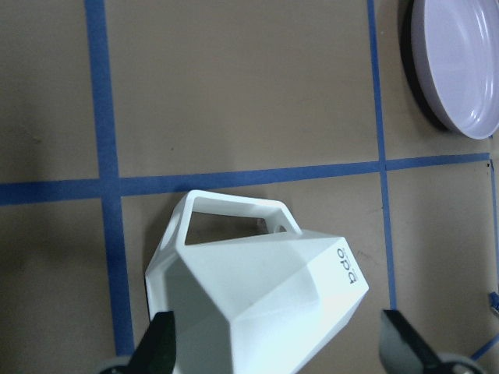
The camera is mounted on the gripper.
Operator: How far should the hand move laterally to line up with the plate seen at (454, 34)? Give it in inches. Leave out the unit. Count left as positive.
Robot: -8.6
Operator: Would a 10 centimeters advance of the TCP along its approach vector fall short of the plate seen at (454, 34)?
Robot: yes
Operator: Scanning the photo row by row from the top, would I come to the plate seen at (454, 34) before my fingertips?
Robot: yes
